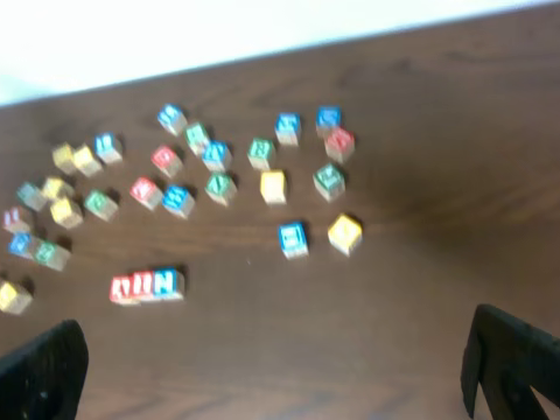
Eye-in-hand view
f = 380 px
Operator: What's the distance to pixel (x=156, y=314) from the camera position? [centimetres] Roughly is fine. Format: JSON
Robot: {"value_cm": 49}
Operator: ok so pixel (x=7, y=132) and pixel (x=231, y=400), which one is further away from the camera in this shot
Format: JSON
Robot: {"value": "pixel (x=7, y=132)"}
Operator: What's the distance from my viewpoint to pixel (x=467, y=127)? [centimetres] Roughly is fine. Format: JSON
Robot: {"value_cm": 52}
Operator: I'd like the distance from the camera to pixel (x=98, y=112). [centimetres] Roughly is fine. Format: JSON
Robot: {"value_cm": 67}
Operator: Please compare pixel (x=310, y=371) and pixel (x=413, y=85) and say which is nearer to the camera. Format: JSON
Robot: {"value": "pixel (x=310, y=371)"}
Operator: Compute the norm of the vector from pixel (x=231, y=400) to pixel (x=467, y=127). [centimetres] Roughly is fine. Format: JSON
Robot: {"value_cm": 46}
